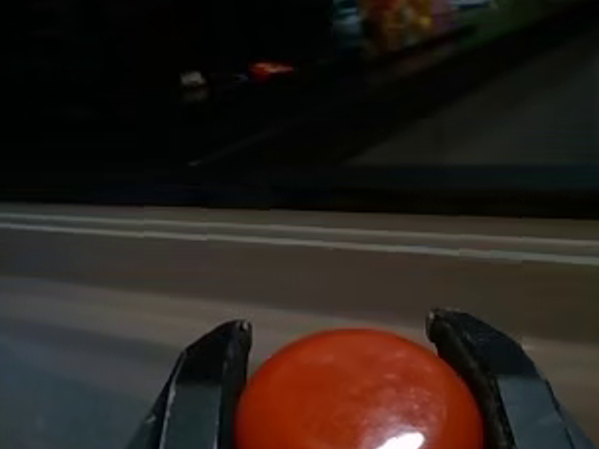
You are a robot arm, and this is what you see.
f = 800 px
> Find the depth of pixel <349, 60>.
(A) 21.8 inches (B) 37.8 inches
(B)
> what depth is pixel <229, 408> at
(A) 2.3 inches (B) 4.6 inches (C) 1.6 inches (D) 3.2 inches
(D)
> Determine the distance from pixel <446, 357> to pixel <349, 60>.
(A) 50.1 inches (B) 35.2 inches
(B)
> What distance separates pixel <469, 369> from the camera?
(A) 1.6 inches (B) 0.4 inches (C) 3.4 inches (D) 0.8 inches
(C)
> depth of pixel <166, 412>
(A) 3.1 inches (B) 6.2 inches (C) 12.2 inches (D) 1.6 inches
(A)
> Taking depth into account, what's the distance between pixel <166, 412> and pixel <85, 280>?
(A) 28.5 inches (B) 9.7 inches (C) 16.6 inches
(B)
